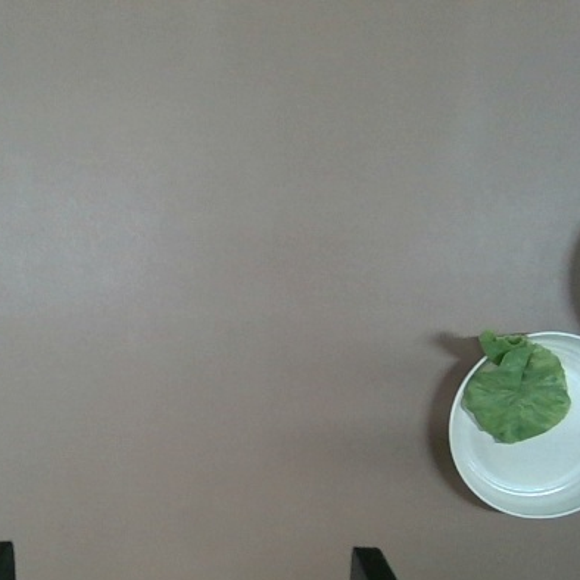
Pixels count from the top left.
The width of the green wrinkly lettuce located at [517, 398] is 10.7 centimeters.
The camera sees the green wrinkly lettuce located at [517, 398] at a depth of 58.8 centimeters.
